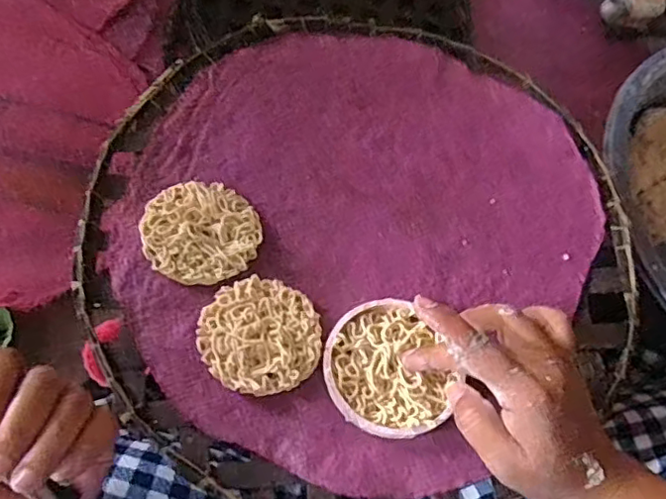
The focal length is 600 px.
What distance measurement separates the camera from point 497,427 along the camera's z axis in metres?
0.32

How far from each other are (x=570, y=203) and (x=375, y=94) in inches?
6.70

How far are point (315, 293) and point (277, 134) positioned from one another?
128mm

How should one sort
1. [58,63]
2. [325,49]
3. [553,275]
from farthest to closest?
[58,63] → [325,49] → [553,275]

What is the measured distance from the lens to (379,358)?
377mm

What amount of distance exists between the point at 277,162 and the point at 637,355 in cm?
36.5

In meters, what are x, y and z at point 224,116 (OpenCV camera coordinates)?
(-0.081, -0.099, 0.442)

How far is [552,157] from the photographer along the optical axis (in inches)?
18.45

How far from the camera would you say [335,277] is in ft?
1.34

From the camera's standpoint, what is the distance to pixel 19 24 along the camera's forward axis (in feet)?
2.23

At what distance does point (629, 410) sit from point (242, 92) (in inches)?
15.02

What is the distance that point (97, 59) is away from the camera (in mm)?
686

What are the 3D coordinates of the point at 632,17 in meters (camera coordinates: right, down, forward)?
(0.375, -0.291, 0.772)

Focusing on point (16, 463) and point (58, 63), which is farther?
point (58, 63)

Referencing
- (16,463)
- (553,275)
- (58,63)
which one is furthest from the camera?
(58,63)

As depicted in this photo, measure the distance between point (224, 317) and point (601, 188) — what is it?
0.986ft

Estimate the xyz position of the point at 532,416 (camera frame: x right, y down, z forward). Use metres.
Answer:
(0.103, 0.086, 0.310)

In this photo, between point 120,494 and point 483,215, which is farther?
point 483,215

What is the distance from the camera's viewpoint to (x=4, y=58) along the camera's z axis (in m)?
0.66

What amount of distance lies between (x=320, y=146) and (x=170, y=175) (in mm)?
113

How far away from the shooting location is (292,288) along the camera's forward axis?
395 millimetres

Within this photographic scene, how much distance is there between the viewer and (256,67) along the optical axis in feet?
1.52

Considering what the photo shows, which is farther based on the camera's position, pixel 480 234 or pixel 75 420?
pixel 480 234
